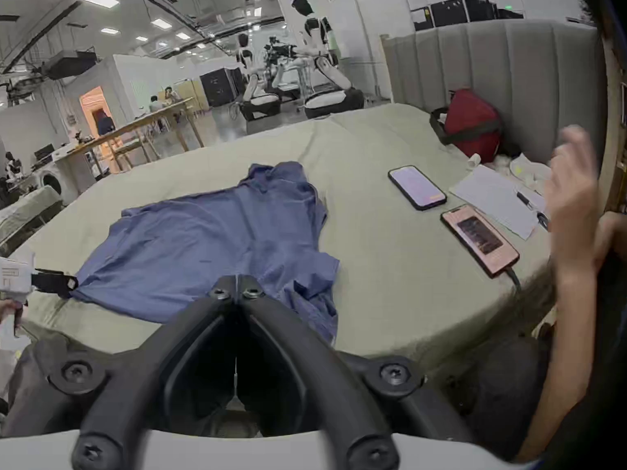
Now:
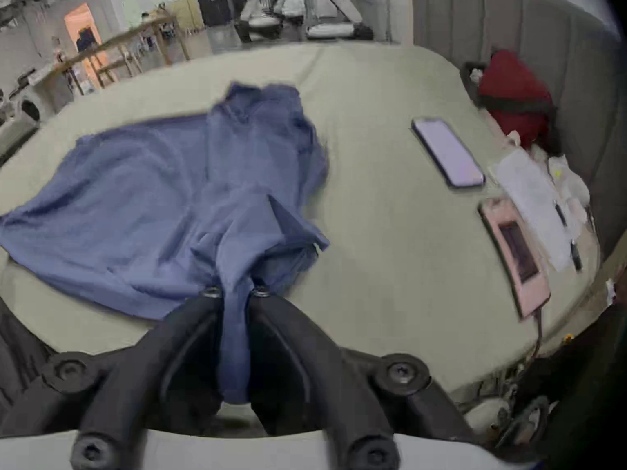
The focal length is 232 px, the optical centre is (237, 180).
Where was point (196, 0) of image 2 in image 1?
[200, 82]
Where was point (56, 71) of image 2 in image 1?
[79, 150]
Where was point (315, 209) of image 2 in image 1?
[321, 241]
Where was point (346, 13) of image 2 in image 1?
[336, 81]
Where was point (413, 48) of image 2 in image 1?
[392, 106]
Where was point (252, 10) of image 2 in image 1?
[253, 90]
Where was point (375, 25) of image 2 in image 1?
[363, 84]
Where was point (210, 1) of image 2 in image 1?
[213, 82]
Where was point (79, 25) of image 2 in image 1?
[93, 106]
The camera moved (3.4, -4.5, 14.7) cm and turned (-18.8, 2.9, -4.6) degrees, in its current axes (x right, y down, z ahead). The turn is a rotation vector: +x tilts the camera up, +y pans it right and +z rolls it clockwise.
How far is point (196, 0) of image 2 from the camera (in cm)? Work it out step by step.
Same point in image 1: (200, 82)
Lens distortion: too large to triangulate
Depth: about 589.9 cm
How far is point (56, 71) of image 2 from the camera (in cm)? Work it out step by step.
Same point in image 1: (79, 150)
Lens distortion: too large to triangulate
Depth: about 171.0 cm
